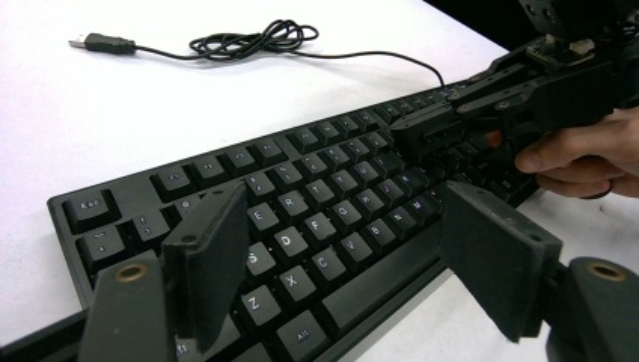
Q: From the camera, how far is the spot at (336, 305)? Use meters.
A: approximately 0.147 m
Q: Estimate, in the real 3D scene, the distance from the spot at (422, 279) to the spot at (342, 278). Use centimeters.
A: approximately 4.5 cm
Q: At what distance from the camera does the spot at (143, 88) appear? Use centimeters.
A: approximately 24.3 cm
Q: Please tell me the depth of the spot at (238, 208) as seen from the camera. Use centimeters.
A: approximately 9.3 cm
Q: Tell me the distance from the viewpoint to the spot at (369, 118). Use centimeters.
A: approximately 24.6 cm
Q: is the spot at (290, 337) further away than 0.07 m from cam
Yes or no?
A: yes
